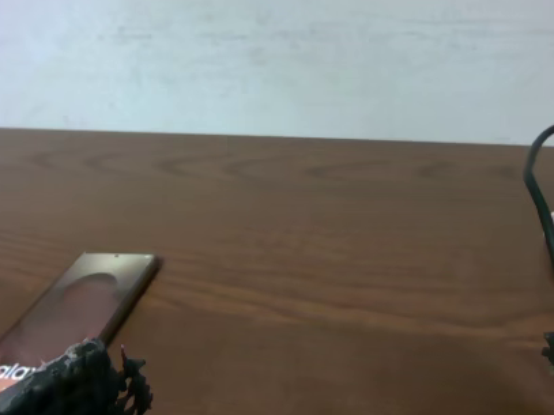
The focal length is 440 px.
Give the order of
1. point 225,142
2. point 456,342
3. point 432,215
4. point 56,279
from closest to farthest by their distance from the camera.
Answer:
point 456,342 < point 56,279 < point 432,215 < point 225,142

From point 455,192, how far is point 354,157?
0.142 meters

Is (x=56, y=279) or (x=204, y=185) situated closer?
(x=56, y=279)

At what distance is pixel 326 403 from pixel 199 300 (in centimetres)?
13.8

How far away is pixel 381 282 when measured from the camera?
0.354 meters

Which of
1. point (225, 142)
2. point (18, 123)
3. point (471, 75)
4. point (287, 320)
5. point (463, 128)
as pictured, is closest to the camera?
point (287, 320)

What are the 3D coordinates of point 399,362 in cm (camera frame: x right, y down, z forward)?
(8.1, 10.3, 28.6)

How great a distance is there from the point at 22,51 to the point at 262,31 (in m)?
0.365

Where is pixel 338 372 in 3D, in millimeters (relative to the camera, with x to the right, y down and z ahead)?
(40, 107, 285)

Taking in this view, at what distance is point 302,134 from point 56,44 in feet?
1.209

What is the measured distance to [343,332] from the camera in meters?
0.313

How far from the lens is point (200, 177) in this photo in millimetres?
545

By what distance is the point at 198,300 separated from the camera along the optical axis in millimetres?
360

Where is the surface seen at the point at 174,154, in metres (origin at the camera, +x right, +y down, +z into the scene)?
(-0.135, -0.072, 0.611)

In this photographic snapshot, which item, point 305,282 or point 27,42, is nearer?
point 305,282

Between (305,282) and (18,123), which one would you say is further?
(18,123)

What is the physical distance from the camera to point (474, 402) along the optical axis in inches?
10.01

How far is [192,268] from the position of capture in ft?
1.299

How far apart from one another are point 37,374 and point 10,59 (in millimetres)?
738

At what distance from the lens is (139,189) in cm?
53.4

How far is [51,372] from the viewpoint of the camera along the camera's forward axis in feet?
0.268

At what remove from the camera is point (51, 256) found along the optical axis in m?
0.432
